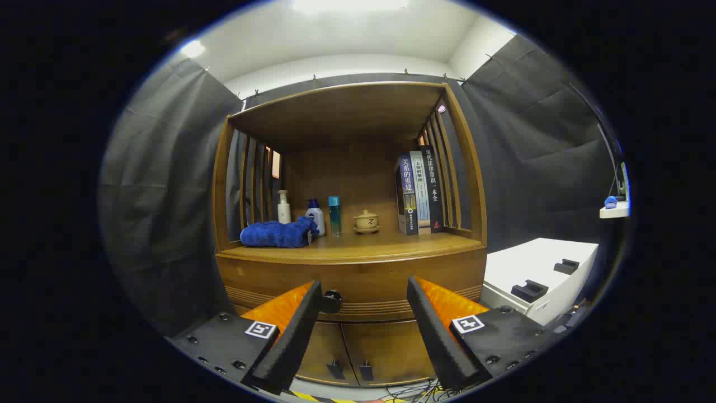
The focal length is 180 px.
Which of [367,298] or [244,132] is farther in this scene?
[244,132]

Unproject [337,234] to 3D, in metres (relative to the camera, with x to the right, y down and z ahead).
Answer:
(-0.086, 0.120, 0.596)

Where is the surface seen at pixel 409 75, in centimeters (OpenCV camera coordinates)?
(36.0, -114.0, 101.7)

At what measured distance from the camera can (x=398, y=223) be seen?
2.151 feet

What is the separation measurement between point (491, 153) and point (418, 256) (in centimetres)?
117.3

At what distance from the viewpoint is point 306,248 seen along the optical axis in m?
0.393

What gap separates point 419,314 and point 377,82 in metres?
0.462

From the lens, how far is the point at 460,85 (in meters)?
0.994

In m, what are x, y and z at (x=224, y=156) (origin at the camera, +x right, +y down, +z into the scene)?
(-0.369, -0.143, 0.356)

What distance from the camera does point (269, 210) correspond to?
0.617 meters

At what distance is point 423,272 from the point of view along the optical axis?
0.861 feet

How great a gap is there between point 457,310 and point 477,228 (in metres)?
0.251

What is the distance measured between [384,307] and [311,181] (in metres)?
0.594

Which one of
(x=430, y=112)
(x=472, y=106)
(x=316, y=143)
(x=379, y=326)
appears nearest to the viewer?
(x=379, y=326)

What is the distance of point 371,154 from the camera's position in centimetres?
69.5

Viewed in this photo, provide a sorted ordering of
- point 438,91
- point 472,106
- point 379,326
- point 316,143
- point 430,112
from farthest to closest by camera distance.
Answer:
point 472,106, point 316,143, point 430,112, point 438,91, point 379,326

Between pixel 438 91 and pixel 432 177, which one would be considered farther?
pixel 432 177

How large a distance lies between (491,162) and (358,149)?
36.68 inches

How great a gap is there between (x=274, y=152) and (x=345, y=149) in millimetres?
308

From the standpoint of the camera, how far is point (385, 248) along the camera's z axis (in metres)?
0.339

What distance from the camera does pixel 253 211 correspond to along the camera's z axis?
501 millimetres

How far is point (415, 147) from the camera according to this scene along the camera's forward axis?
67.7 centimetres
